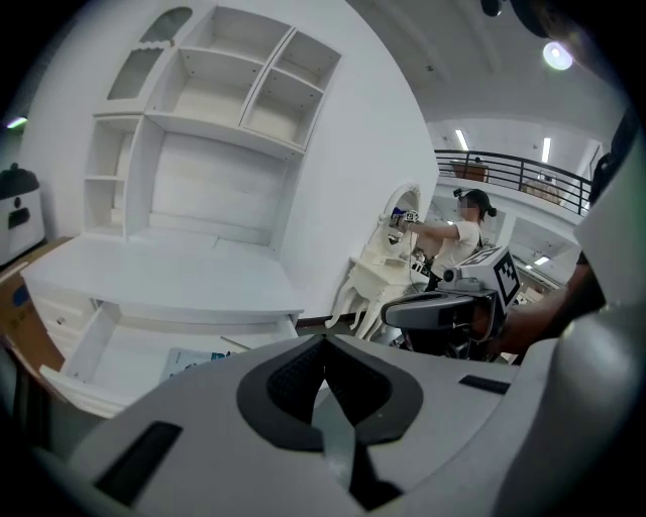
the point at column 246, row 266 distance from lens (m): 0.58
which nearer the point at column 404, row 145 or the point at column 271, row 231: point at column 271, row 231
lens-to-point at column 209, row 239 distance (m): 0.67
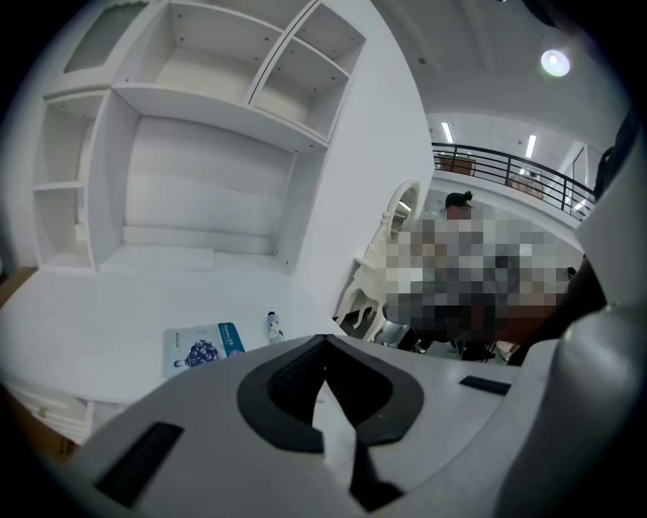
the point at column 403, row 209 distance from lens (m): 1.53
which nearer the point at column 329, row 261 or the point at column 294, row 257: point at column 294, row 257
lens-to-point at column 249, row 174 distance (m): 0.56
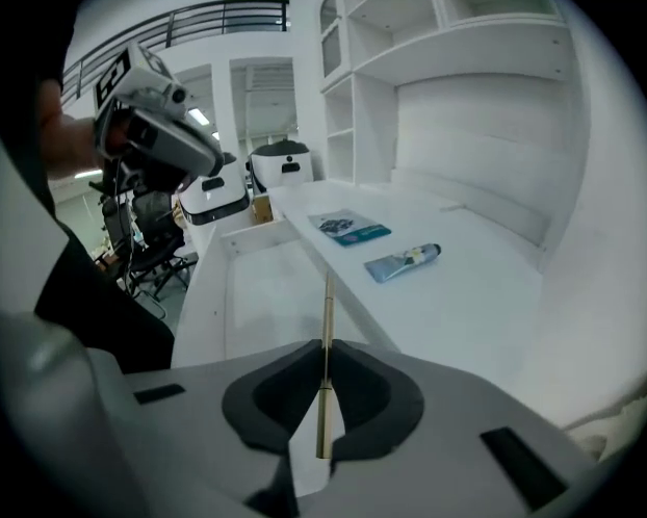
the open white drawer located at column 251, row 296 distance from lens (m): 0.34
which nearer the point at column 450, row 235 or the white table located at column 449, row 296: white table located at column 449, row 296
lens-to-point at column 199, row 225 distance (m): 1.02
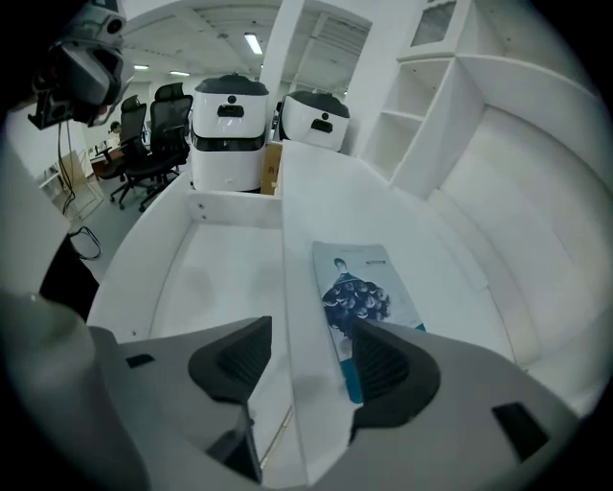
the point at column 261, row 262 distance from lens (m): 0.28
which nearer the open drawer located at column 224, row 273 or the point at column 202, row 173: open drawer located at column 224, row 273
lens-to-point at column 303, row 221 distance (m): 0.19
